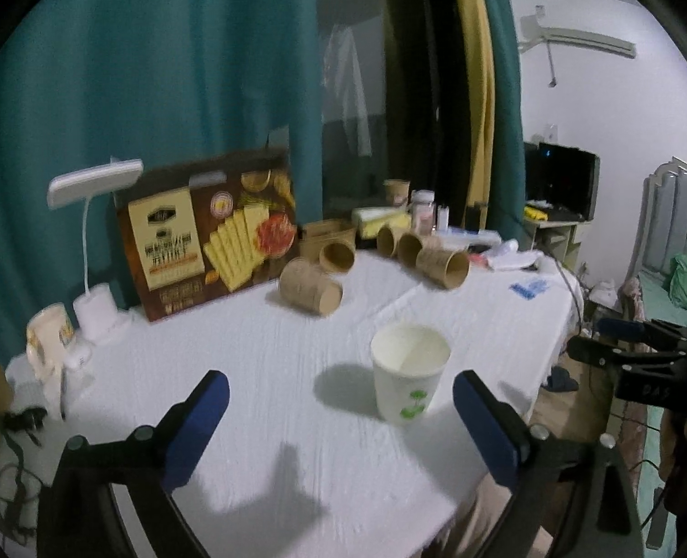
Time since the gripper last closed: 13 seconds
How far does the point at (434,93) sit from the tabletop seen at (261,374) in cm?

129.6 cm

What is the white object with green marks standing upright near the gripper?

A disposable cup

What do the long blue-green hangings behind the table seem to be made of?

Fabric

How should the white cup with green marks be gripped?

Grip it gently around its sides so that it doesn't get crushed.

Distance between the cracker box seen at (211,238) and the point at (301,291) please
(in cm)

19.3 cm

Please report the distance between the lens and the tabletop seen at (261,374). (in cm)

31.9 cm

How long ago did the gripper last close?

The gripper last closed 13 seconds ago.

